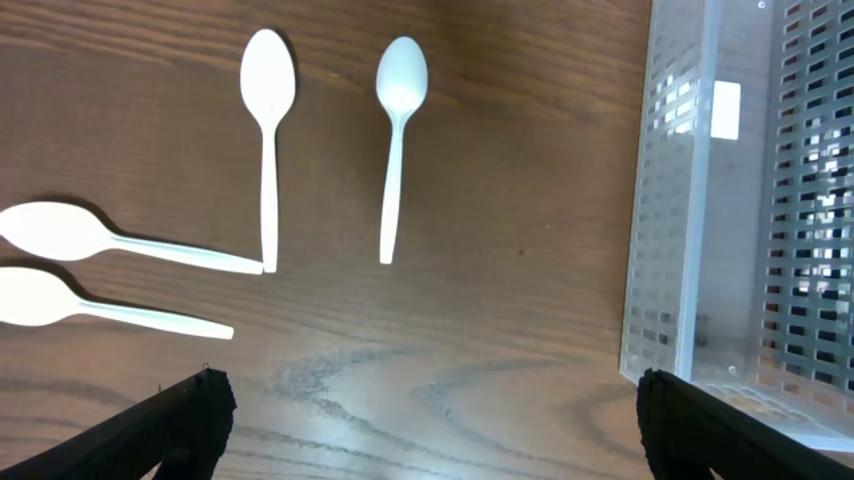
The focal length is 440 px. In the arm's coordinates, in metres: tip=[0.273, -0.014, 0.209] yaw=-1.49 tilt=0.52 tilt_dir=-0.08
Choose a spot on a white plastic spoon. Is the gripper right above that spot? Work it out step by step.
White plastic spoon: at (40, 300)
Where the gripper would land: (401, 305)
Gap right in the image ~ -0.244 m
Gap up in the image ~ 0.003 m
Image right, in the arm's axes = (cos(yaw), sin(yaw)) = (cos(-1.49), sin(-1.49)) = (0.081, -0.997)
Image up, in the arm's axes = (-sin(yaw), cos(yaw)) = (0.997, 0.081)
Move = gap right * image right + gap up * image up = -0.244 * (0.081, -0.997) + 0.003 * (0.997, 0.081) = (-0.017, 0.244) m
New position = tip + move = (0.273, -0.014) + (-0.017, 0.244) = (0.256, 0.230) m
Distance to move = sqrt((-0.017)**2 + 0.244**2) = 0.245 m
Lined up (within 0.02 m)? 0.245 >= 0.02, so no
